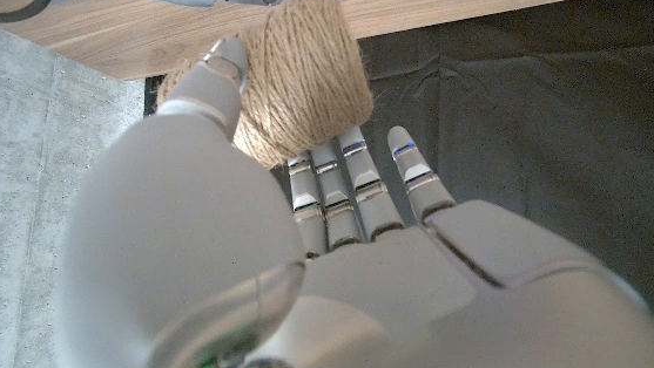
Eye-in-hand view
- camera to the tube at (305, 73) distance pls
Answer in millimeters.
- 111 millimeters
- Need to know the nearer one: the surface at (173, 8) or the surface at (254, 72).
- The surface at (254, 72)
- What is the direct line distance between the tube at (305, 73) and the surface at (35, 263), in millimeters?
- 843 millimeters
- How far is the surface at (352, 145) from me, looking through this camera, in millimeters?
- 136 millimeters
